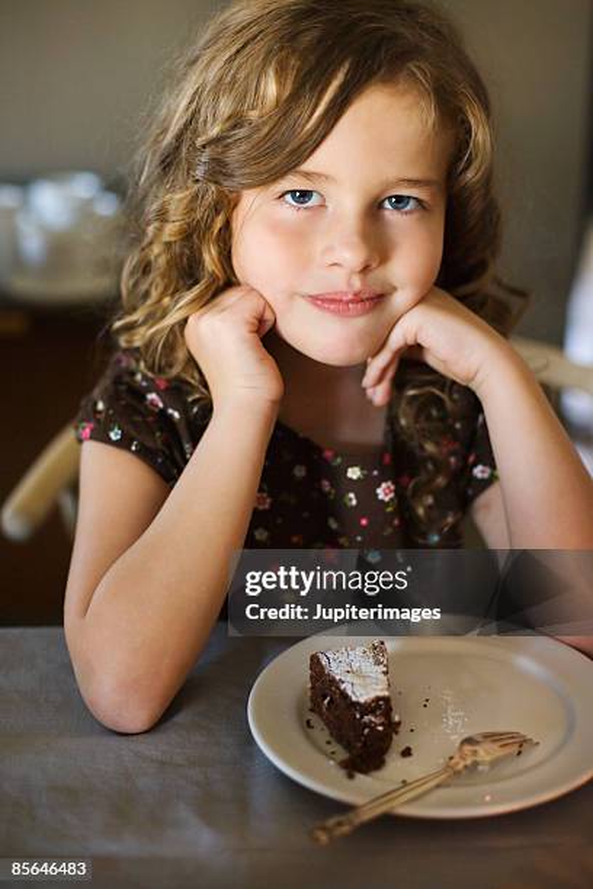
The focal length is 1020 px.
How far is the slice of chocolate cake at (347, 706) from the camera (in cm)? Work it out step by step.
Endpoints: (345, 646), (362, 773)
True size ≈ 6.2 cm
Size in pixels = sqrt((362 - 345)^2 + (773 - 646)^2) = 128 px
Distance from the camera = focal length * true size / size in pixels = 1020 * 6.2 / 128 = 49.4 cm
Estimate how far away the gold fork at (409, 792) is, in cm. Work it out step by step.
Endpoints: (313, 835), (528, 736)
True size ≈ 10.6 cm
Size in pixels = sqrt((528 - 313)^2 + (835 - 736)^2) = 237 px
Distance from the camera = focal length * true size / size in pixels = 1020 * 10.6 / 237 = 45.6 cm
